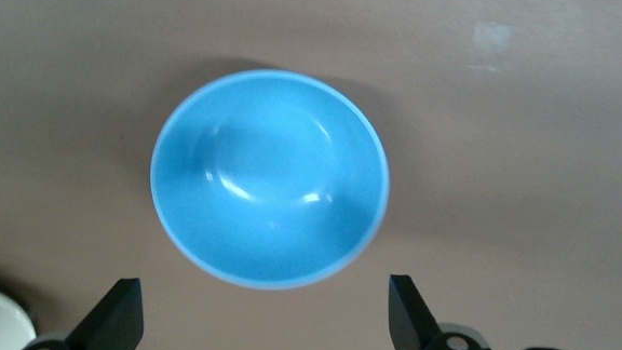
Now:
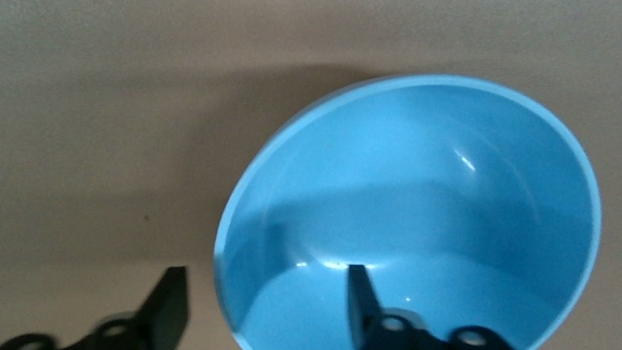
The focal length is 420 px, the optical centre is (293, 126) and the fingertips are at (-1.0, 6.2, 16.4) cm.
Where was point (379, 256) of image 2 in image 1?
[261, 189]
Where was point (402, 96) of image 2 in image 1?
[294, 86]
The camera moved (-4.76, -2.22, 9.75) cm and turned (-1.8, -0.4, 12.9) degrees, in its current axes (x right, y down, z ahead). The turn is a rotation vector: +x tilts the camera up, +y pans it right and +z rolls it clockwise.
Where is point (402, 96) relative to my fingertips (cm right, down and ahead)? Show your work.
Same point in image 1: (294, 86)
Lens distortion: small
With the camera's turn undone = (294, 86) rotated by (1.8, 0.4, -12.9) degrees = (286, 73)
Parallax in x = 286 − 402 = -116 px
Pixels from centre = 286 − 293 = -7 px
Depth = (focal length × move right − pixels from centre × move ahead) ÷ parallax = (420 × (-4.76) − (-7) × 9.75) ÷ (-116) = (-1999.2 − (-68.25)) ÷ (-116) = -1930.95 ÷ (-116) = 16.6 cm
Right of the camera = (x − centre x) × depth ÷ focal length = (402 − 293) × 16.6 ÷ 420 = 4.3 cm
Down from the camera = (y − centre y) × depth ÷ focal length = (96 − 126) × 16.6 ÷ 420 = -1.2 cm
Offset = (right, down, depth) − fingertips = (4.3, -1.2, 16.6) − (-1.0, 6.2, 16.4) = (5.3, -7.4, 0.2) cm
Between the fingers? no
